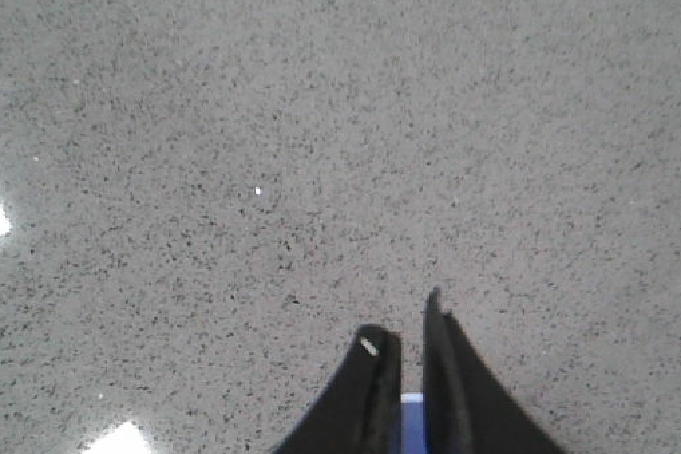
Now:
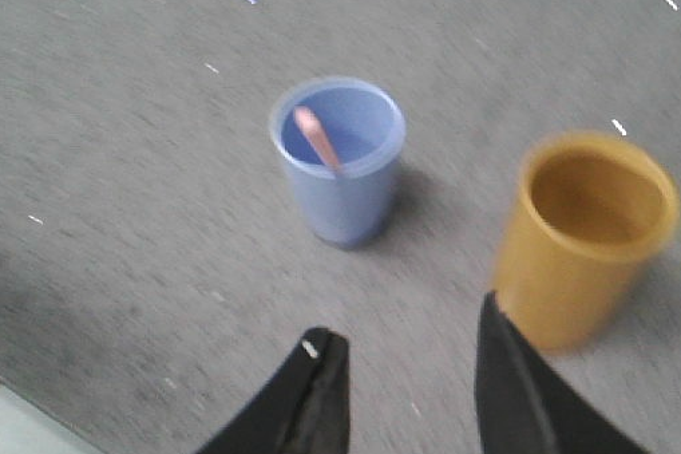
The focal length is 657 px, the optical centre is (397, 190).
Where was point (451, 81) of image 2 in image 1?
[657, 321]
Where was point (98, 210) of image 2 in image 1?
[73, 389]
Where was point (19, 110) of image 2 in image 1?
[43, 180]
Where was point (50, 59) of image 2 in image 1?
[111, 109]
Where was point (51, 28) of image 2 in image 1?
[131, 61]
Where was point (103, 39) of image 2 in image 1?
[187, 96]
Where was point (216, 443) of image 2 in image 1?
on the gripper
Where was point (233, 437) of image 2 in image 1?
on the gripper
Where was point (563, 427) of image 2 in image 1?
on the gripper
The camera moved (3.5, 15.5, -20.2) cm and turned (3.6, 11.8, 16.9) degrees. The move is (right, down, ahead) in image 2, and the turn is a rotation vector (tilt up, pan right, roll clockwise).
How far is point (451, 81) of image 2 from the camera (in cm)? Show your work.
Same point in image 1: (657, 321)
Lens distortion: small
Corrected for the turn = (657, 321) rotated by (-3.6, -11.8, -16.9) degrees = (545, 296)
Disparity in y = 296 − 81 = 215 px
Pixels from centre = 296 − 190 = 106 px
Depth = (focal length × move down − pixels from centre × move ahead) / disparity = (657 × 15.5 − 106 × (-20.2)) / 215 = (10183.5 − (-2141.2)) / 215 = 12324.7 / 215 = 57.3 cm
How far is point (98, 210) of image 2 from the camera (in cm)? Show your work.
Same point in image 1: (73, 389)
Lens distortion: small
Corrected for the turn = (73, 389) rotated by (-3.6, -11.8, -16.9) degrees = (-32, 585)
Disparity in y = 585 − 210 = 375 px
Pixels from centre = 585 − 190 = 395 px
Depth = (focal length × move down − pixels from centre × move ahead) / disparity = (657 × 15.5 − 395 × (-20.2)) / 375 = (10183.5 − (-7979)) / 375 = 18162.5 / 375 = 48.4 cm
